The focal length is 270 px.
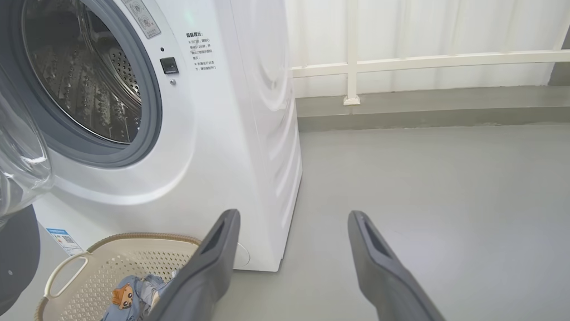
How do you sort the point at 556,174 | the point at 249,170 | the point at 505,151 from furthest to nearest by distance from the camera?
the point at 505,151, the point at 556,174, the point at 249,170

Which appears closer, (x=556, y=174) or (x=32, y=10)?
(x=32, y=10)

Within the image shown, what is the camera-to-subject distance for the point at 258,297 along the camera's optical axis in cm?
57.0

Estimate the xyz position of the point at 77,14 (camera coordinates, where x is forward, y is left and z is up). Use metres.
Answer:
(0.715, 0.523, 0.366)

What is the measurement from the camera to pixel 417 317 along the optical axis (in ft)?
0.202

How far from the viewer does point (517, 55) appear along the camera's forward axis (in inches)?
43.51

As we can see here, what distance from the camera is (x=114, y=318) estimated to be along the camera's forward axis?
46.2 cm

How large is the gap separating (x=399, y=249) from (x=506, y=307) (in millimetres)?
225

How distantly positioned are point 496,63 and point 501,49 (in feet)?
0.179

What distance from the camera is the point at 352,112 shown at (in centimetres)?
122.2

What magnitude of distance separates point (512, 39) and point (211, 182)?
1296 millimetres

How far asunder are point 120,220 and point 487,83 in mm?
1556

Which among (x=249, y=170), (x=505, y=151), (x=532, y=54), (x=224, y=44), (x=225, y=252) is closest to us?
(x=225, y=252)

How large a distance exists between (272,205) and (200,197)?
146mm

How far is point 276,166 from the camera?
61.2 centimetres

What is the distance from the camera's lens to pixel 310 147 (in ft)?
3.748

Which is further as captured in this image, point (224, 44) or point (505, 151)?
point (505, 151)

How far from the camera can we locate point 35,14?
0.541 meters

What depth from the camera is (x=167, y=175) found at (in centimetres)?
51.7

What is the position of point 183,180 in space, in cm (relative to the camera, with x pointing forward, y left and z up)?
(49.1, 18.3, -3.6)

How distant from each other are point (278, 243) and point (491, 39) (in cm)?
118.0

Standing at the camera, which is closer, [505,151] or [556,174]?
[556,174]

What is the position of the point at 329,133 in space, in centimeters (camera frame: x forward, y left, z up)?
(123.2, -19.1, 11.7)
